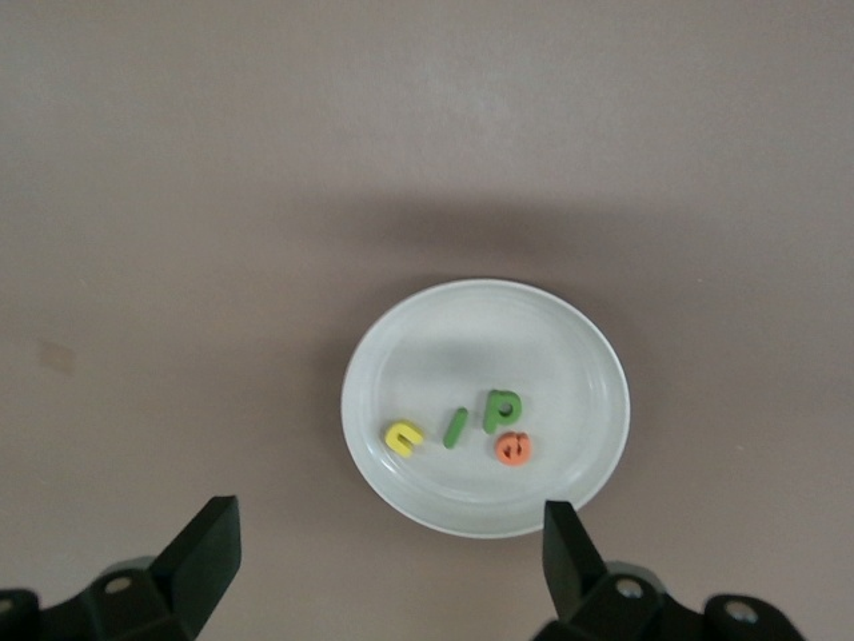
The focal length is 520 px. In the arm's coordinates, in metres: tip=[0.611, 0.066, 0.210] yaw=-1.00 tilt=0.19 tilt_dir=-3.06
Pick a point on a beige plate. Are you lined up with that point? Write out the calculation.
Beige plate: pixel (494, 335)
Where the gripper would land: (437, 325)
Offset right in the image ~ 0.040 m
Offset up in the image ~ -0.008 m
Image right, in the arm's axes = (cos(yaw), sin(yaw)) = (cos(-1.00), sin(-1.00)) = (0.540, -0.841)
Image up, in the arm's axes = (-sin(yaw), cos(yaw)) = (0.841, 0.540)
Move = offset right * image right + offset up * image up = 0.040 * (0.540, -0.841) + (-0.008) * (0.841, 0.540) = (0.015, -0.038) m
Target = tip + move = (0.611, 0.066) + (0.015, -0.038) = (0.626, 0.028) m
Distance to move = sqrt(0.015**2 + (-0.038)**2) = 0.041 m
Lined up (within 0.02 m)? 0.041 >= 0.02, so no
